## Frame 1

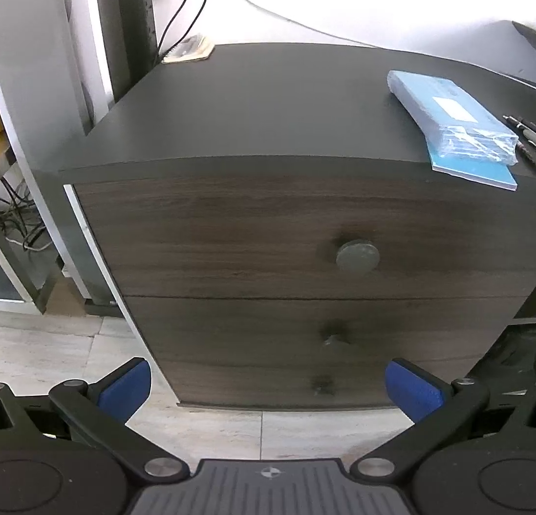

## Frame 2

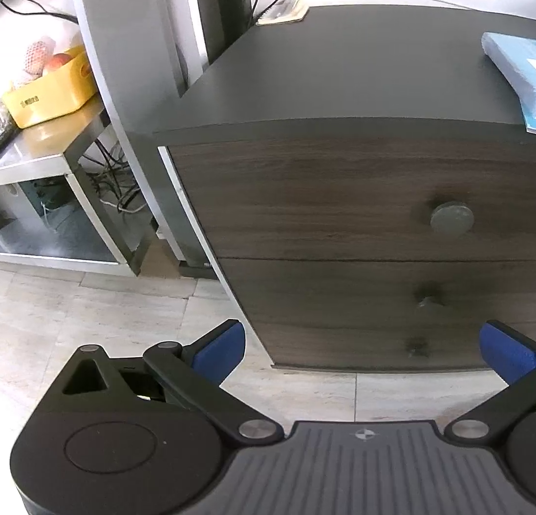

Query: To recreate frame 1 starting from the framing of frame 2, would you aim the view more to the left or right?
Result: right
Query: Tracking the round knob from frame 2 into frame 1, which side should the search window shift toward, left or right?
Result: left
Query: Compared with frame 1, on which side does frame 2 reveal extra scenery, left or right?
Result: left
